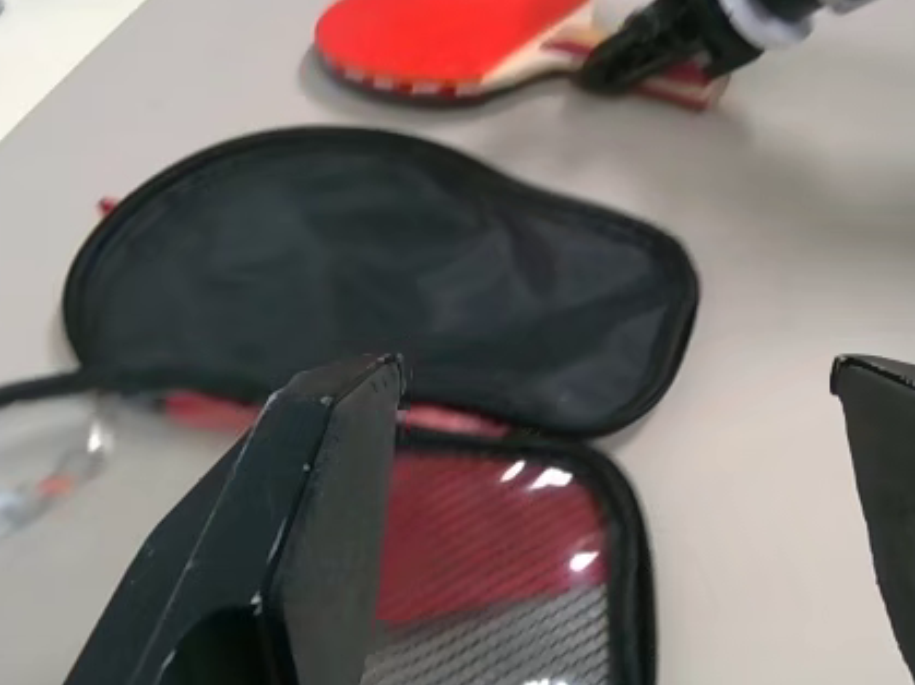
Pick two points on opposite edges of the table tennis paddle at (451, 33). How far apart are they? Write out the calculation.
Real span ≈ 16.6 cm
Edges: (315, 43), (593, 23)
Apparent span = √((593 − 315)² + (43 − 23)²) = 279 px
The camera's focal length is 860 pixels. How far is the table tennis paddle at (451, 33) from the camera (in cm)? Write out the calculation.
Depth = focal length × real span ÷ apparent span = 860 × 16.6 ÷ 279 = 51.2 cm
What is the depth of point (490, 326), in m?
0.322
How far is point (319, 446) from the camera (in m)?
0.072
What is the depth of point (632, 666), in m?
0.230
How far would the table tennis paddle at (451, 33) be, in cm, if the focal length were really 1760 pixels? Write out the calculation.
Depth = focal length × real span ÷ apparent span = 1760 × 16.6 ÷ 279 = 104.7 cm
